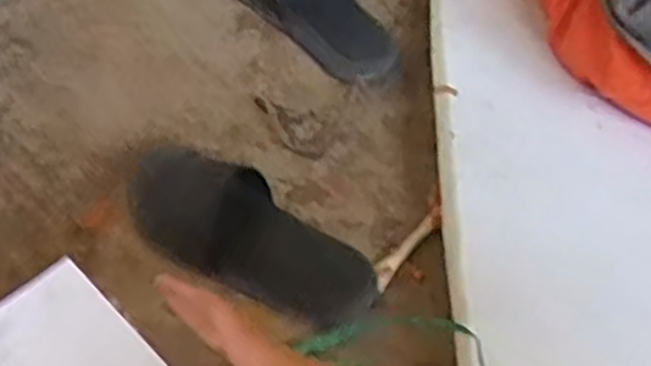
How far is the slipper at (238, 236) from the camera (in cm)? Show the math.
Opposite edges: (131, 175), (377, 295)
Physical size across the view ≈ 26.5 cm
Size in the image = √((377 − 131)² + (295 − 175)²) = 274 px
Focal length ≈ 820 px
Distance = focal length × physical size ÷ size in the image = 820 × 26.5 ÷ 274 = 79.3 cm
